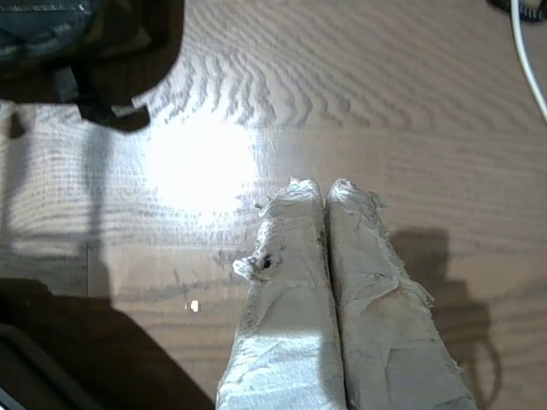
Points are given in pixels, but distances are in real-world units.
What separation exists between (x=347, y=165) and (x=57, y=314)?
14.67 inches

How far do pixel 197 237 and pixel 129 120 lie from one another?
15.0 cm

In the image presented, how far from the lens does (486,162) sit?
576 millimetres

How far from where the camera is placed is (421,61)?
0.574 m

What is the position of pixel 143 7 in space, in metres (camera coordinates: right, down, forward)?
(-0.122, -0.184, 0.500)

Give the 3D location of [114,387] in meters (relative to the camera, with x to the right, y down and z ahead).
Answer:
(-0.186, 0.214, 0.602)

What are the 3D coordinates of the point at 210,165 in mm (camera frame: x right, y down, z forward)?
(-70, -43, 586)

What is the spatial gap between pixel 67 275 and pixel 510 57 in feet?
1.799

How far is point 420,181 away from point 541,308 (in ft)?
0.658

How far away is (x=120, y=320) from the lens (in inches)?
23.53

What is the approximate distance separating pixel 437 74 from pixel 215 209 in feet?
0.933

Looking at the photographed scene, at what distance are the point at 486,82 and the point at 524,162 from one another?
97 millimetres

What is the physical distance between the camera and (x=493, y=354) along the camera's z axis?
58.7 centimetres

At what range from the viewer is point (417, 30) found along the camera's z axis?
57.3cm

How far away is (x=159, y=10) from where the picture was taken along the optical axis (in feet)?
1.775

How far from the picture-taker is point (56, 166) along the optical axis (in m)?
0.591

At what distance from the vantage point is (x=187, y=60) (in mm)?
582

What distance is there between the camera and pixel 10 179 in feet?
1.946
